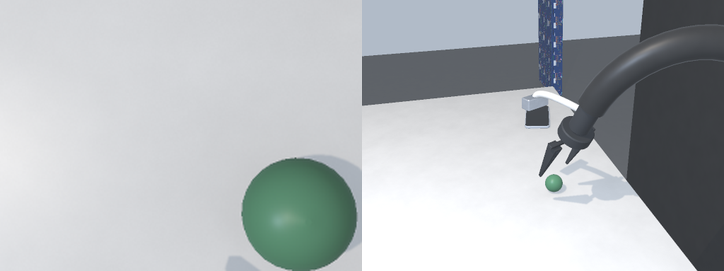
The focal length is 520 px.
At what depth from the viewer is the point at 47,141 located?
0.687ft

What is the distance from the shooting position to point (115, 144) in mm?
208

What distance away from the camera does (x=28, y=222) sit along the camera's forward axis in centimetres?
20.9

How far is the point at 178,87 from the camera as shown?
0.677ft

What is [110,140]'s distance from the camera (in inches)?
8.18

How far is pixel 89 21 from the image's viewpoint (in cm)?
20.9

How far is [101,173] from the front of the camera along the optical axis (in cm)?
20.8

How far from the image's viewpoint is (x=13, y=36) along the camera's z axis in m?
0.211
